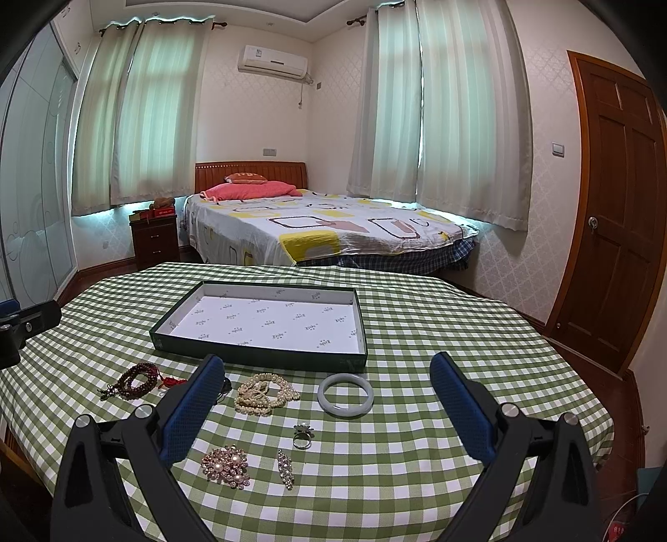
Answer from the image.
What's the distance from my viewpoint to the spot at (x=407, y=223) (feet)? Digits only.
4.4
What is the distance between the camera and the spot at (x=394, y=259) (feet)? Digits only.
3.5
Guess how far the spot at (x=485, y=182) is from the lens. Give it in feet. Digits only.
4.4
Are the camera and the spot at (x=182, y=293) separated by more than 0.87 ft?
Yep.
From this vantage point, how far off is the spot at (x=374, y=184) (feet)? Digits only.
6.8
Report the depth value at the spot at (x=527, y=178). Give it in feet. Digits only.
3.7
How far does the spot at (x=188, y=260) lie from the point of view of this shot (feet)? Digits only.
7.3
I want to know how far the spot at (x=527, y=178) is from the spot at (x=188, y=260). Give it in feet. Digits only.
9.4
